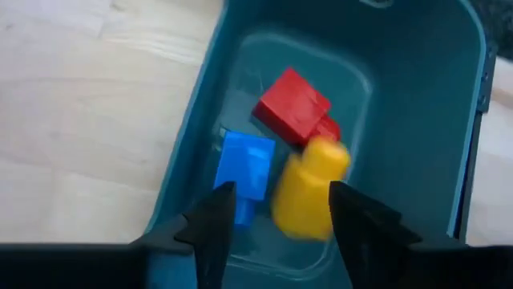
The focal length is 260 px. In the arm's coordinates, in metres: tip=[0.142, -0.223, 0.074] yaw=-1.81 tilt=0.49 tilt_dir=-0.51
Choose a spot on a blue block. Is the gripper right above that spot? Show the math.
Blue block: at (244, 164)
Spot straight below the gripper: (265, 185)
Offset right in the image ~ -0.012 m
Offset up in the image ~ 0.012 m
Image right, in the arm's axes = (cos(yaw), sin(yaw)) = (cos(-1.81), sin(-1.81)) = (-0.237, -0.972)
Image up, in the arm's axes = (-sin(yaw), cos(yaw)) = (0.972, -0.237)
Move = offset right * image right + offset up * image up = -0.012 * (-0.237, -0.972) + 0.012 * (0.972, -0.237) = (0.015, 0.009) m
Target = tip + move = (0.142, -0.223) + (0.015, 0.009) = (0.157, -0.214) m
Length of the move = sqrt(0.015**2 + 0.009**2) = 0.017 m
Lined up (within 0.02 m)? 0.017 < 0.02, so yes
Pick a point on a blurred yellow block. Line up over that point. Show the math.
Blurred yellow block: at (309, 189)
Spot straight below the gripper: (265, 185)
Offset right in the image ~ 0.025 m
Offset up in the image ~ -0.002 m
Image right, in the arm's axes = (cos(yaw), sin(yaw)) = (cos(-1.81), sin(-1.81)) = (-0.237, -0.972)
Image up, in the arm's axes = (-sin(yaw), cos(yaw)) = (0.972, -0.237)
Move = offset right * image right + offset up * image up = 0.025 * (-0.237, -0.972) + (-0.002) * (0.972, -0.237) = (-0.008, -0.024) m
Target = tip + move = (0.142, -0.223) + (-0.008, -0.024) = (0.134, -0.247) m
Length of the move = sqrt((-0.008)**2 + (-0.024)**2) = 0.025 m
Lined up already (within 0.02 m)? 0.025 >= 0.02, so no
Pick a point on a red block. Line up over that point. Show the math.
Red block: at (292, 104)
Spot straight below the gripper: (265, 185)
Offset right in the image ~ 0.018 m
Offset up in the image ~ 0.050 m
Image right, in the arm's axes = (cos(yaw), sin(yaw)) = (cos(-1.81), sin(-1.81)) = (-0.237, -0.972)
Image up, in the arm's axes = (-sin(yaw), cos(yaw)) = (0.972, -0.237)
Move = offset right * image right + offset up * image up = 0.018 * (-0.237, -0.972) + 0.050 * (0.972, -0.237) = (0.044, -0.029) m
Target = tip + move = (0.142, -0.223) + (0.044, -0.029) = (0.186, -0.252) m
Length of the move = sqrt(0.044**2 + (-0.029)**2) = 0.053 m
Lined up already (within 0.02 m)? 0.053 >= 0.02, so no
